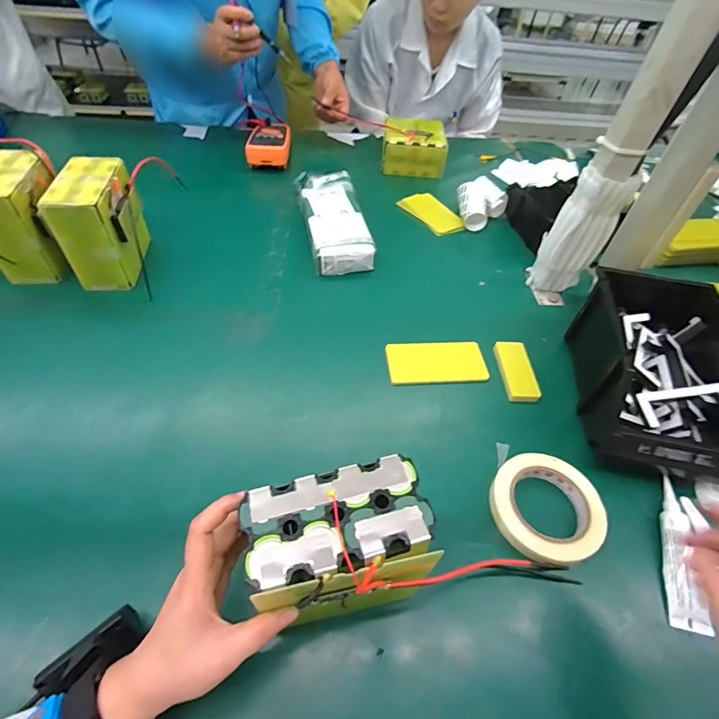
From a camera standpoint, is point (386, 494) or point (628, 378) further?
point (628, 378)

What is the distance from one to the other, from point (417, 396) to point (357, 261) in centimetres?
27.0

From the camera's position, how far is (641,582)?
414 mm

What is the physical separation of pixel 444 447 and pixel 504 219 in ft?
1.821

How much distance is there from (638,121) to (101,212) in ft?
2.296

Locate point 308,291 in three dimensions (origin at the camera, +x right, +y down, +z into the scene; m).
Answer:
(-0.085, -0.112, 0.677)

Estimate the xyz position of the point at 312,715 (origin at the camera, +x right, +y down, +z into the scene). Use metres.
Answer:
(-0.039, 0.294, 0.337)

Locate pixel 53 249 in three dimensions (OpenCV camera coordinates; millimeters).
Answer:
(-461, -166, 615)

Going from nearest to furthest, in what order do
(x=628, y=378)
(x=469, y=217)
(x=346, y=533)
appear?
(x=346, y=533) < (x=628, y=378) < (x=469, y=217)

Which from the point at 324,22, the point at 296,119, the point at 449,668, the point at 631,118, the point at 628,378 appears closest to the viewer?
the point at 449,668

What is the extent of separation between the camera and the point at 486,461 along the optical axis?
487 mm

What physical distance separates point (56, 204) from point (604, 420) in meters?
0.724

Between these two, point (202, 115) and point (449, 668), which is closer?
point (449, 668)

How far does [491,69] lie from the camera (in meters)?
1.130

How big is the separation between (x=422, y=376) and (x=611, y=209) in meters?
0.362

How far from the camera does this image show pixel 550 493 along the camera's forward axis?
47.4 centimetres

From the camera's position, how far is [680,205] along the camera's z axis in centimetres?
59.7

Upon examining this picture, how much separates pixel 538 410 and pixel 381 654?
1.112 feet

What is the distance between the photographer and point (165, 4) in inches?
33.00

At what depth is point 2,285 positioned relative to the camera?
25.54 inches

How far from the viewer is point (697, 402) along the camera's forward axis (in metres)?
0.461

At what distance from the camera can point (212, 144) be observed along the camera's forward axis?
1009 millimetres

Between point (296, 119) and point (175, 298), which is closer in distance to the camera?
point (175, 298)
